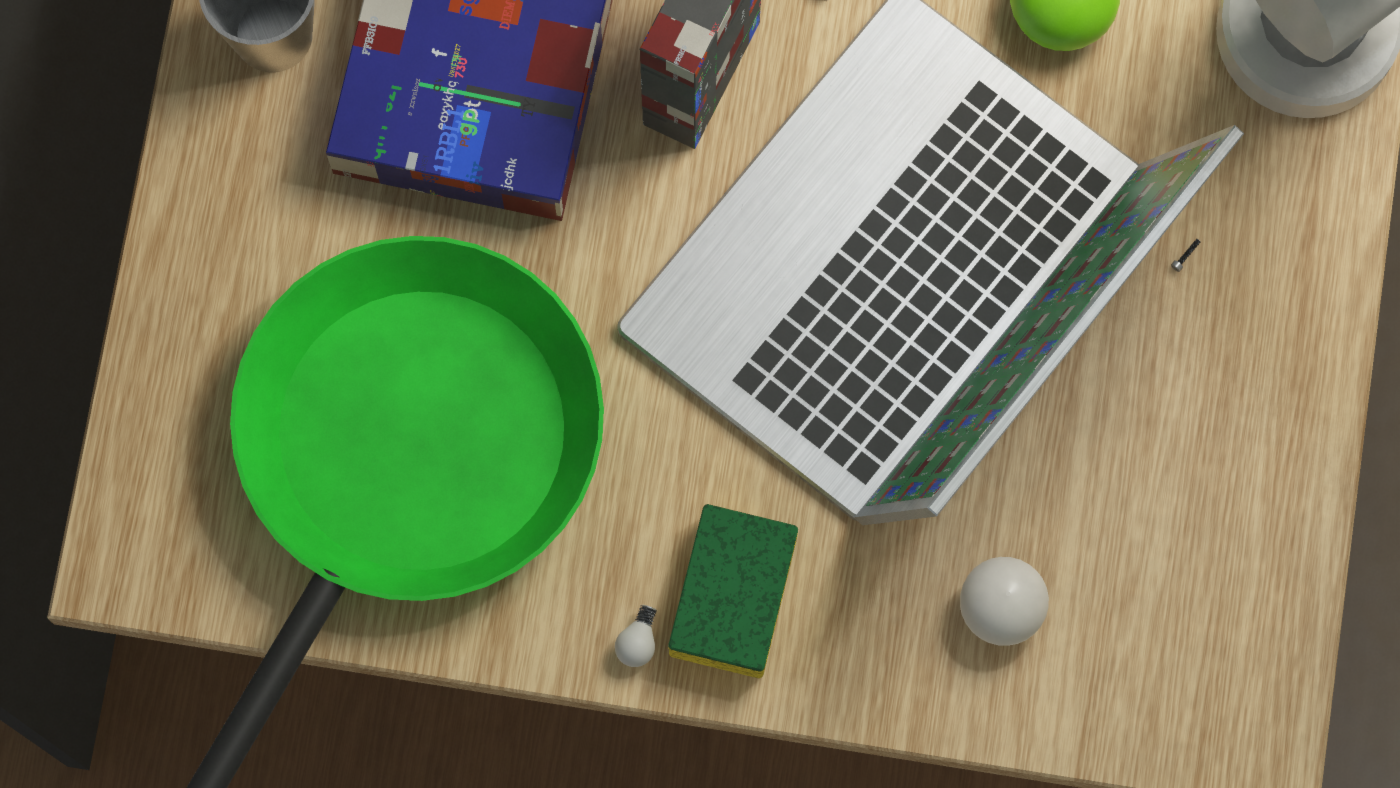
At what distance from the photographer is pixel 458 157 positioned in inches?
91.78

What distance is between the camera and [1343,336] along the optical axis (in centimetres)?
236.0

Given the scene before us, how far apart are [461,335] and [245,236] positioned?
0.524 ft

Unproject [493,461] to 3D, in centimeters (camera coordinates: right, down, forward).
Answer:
(-13.5, 4.4, 233.5)

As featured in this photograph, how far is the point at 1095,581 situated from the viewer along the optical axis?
2323 millimetres

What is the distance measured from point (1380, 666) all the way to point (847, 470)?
18.54 inches

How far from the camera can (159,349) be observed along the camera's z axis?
7.727 ft

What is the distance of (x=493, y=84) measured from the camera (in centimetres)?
234.2

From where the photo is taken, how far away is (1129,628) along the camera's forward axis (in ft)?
7.60

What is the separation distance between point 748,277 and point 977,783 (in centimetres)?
99.4

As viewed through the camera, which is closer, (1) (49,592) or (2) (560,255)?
(2) (560,255)

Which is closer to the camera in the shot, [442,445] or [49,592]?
[442,445]

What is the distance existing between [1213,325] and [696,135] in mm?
363

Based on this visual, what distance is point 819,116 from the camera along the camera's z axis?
7.806 feet

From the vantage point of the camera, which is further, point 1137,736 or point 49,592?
point 49,592

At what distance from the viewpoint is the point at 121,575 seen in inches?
91.42

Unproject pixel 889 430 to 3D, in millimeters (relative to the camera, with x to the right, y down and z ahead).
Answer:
(123, 24, 2332)
